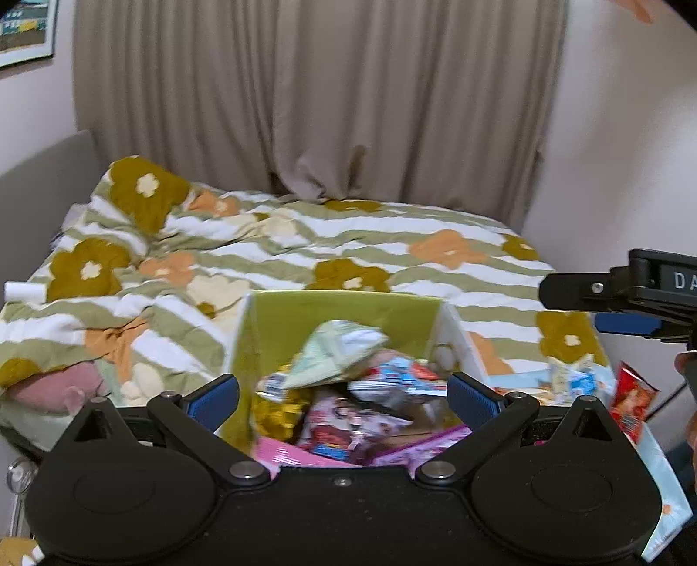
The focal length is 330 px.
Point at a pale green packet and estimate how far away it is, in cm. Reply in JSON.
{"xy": [336, 355], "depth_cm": 31.4}
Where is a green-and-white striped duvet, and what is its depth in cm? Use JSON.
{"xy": [270, 248], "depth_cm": 98.4}
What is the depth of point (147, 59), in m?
0.863
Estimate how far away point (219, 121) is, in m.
1.132
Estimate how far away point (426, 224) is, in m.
1.174
